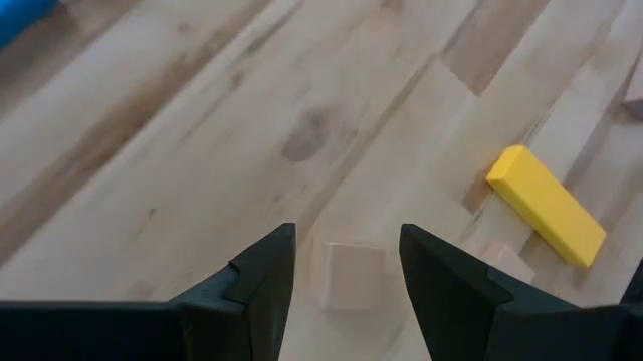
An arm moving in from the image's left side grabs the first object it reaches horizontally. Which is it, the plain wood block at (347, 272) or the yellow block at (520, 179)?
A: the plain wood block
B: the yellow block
A

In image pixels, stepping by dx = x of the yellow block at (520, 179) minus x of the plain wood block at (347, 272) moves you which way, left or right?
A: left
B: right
B

